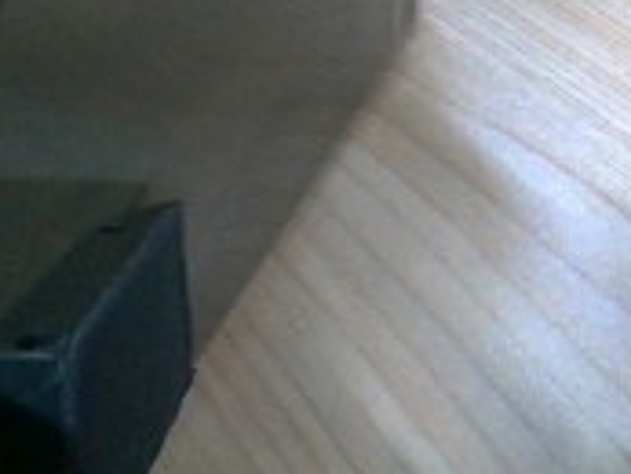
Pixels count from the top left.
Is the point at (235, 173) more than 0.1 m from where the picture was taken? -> Yes
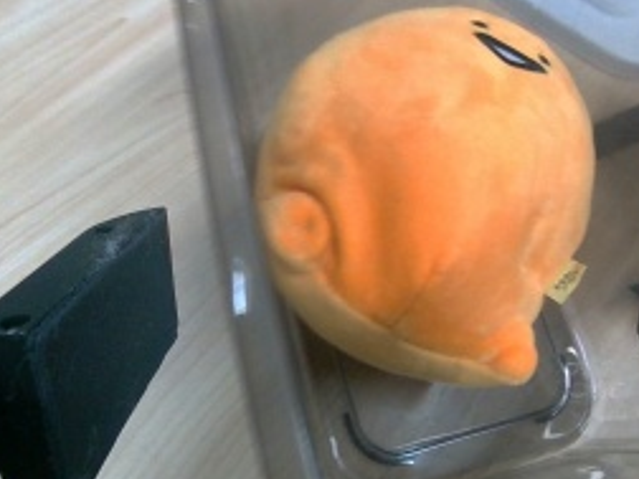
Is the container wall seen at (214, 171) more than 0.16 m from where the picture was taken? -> Yes
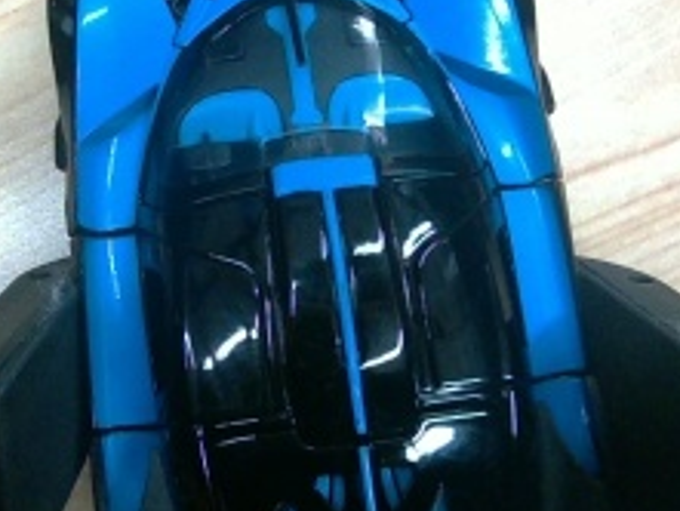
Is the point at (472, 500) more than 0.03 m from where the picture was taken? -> Yes
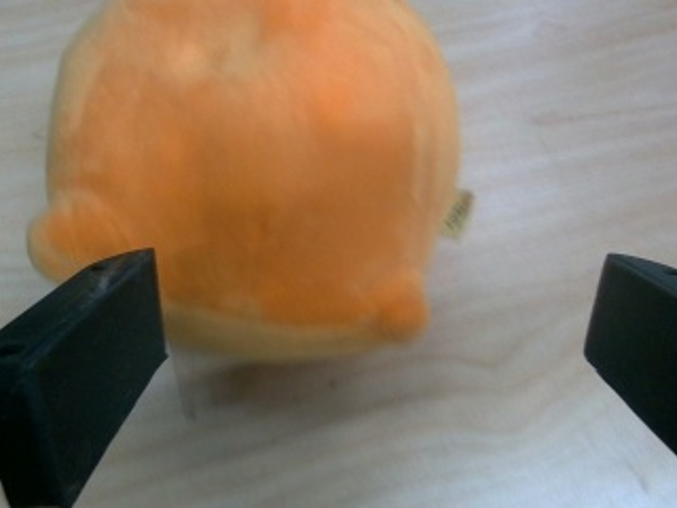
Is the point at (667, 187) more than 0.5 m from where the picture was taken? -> No
